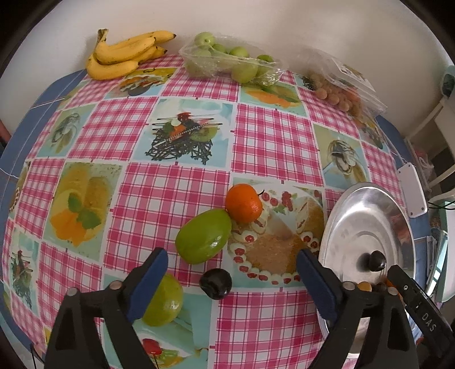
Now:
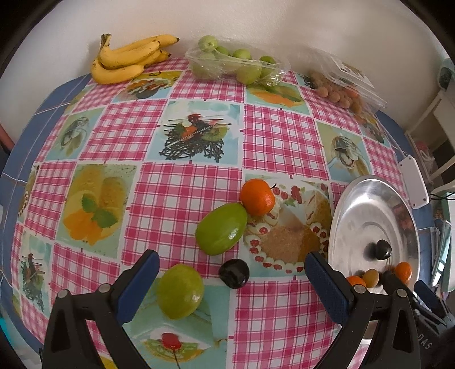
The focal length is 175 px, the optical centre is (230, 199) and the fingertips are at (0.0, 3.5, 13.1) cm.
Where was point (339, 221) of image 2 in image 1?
[332, 230]
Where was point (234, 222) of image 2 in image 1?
[216, 230]
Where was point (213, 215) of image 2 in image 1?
[195, 221]
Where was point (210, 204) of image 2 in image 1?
[194, 208]
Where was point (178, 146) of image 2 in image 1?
[165, 146]
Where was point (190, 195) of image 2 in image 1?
[173, 198]
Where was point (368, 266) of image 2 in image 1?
[361, 277]
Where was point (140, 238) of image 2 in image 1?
[122, 241]
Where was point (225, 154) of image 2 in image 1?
[213, 155]
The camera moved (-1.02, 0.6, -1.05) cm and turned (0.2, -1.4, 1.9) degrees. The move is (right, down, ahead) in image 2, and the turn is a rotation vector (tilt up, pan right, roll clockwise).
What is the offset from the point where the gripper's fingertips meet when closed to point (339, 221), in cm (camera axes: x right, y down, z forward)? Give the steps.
Match in image 1: (332, 230)
Lens distortion: too large to triangulate
Depth ~ 17.8 cm
Right of the camera ~ 13.0 cm
Down from the camera ~ 2.5 cm
Offset = (right, down, depth) - fingertips = (13.0, 2.5, 17.8) - (0.0, 3.5, 13.1) = (13.0, -1.0, 4.7) cm
Would the fingertips close on that exact spot? no
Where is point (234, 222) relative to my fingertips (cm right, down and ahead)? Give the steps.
Match in image 1: (216, 230)
Lens distortion: small
With the camera's turn undone = (216, 230) rotated by (-0.2, 1.4, -1.9) degrees = (221, 231)
Shift in x = 221 - 234 = -13 px
Pixels from centre = 221 - 230 = -9 px
Depth = (focal length * move right - pixels from centre * move ahead) / shift = (175 * (-1.02) - (-9) * (-1.05)) / (-13) = (-178.5 - 9.45) / (-13) = -187.95 / (-13) = 14.5 cm
Right of the camera = (x - centre x) * depth / focal length = (234 - 230) * 14.5 / 175 = 0.3 cm
Down from the camera = (y - centre y) * depth / focal length = (222 - 199) * 14.5 / 175 = 1.9 cm
Offset = (right, down, depth) - fingertips = (0.3, 1.9, 14.5) - (0.0, 3.5, 13.1) = (0.3, -1.6, 1.4) cm
Would the fingertips close on that exact spot? no
